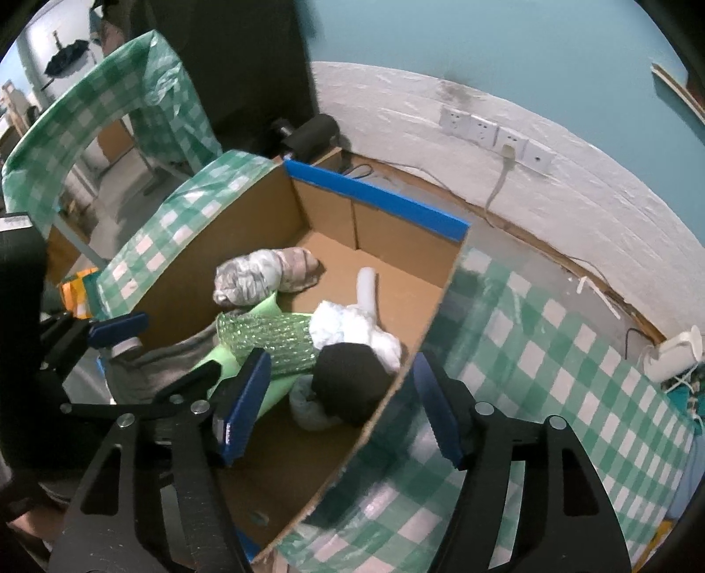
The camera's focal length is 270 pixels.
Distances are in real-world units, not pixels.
- point (369,327) distance from point (344,395): 2.8 inches
- further back: point (261,474) or point (196,185): point (196,185)
- true distance point (196,185) to point (210,189): 1.4 inches
